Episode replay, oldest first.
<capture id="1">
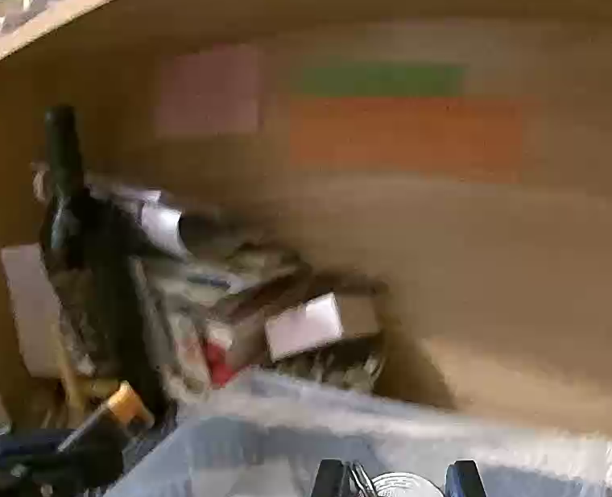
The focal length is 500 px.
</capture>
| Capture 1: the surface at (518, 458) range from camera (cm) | 32.3 |
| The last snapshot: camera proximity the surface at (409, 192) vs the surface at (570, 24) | surface at (570, 24) |
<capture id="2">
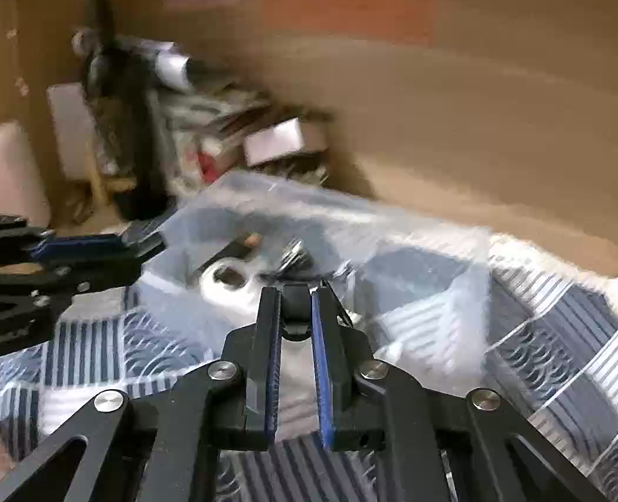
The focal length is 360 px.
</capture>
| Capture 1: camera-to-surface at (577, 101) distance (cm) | 30.3 |
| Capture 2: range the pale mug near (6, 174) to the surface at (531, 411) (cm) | 58.0 |
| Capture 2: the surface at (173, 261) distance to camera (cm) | 31.9 |
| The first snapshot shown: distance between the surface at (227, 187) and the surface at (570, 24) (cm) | 34.8 |
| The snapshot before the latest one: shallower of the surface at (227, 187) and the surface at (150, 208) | surface at (150, 208) |
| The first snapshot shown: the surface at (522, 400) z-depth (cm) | 38.3 |
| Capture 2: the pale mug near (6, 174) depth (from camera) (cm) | 31.4 |
